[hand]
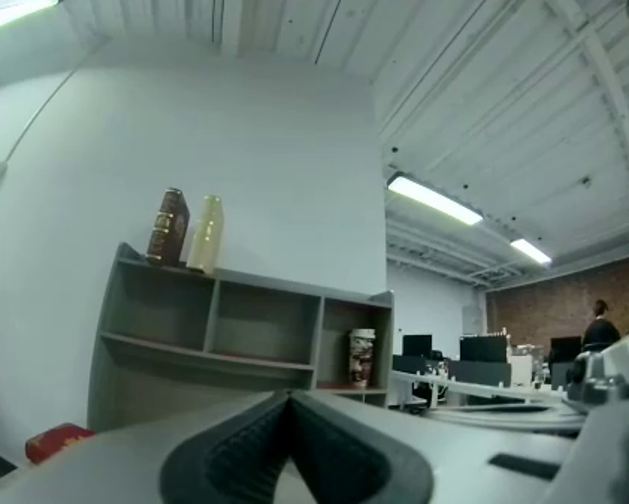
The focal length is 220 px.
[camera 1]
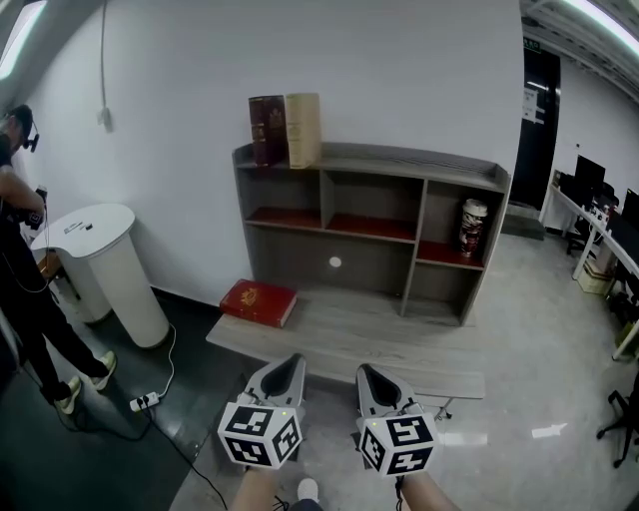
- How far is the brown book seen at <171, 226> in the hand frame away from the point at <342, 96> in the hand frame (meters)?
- Approx. 1.33 m
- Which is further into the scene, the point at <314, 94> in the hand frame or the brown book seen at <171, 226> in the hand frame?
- The point at <314, 94> in the hand frame
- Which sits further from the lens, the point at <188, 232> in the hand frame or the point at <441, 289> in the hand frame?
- The point at <441, 289> in the hand frame
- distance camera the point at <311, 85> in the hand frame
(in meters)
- Approx. 1.26 m
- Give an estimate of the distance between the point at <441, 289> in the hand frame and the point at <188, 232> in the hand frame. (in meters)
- Approx. 5.56 m
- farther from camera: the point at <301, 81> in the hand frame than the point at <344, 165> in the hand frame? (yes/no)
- Yes
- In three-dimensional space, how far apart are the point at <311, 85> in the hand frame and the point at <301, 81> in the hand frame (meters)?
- Approx. 0.07 m
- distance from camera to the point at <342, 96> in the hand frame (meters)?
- Approx. 1.32 m
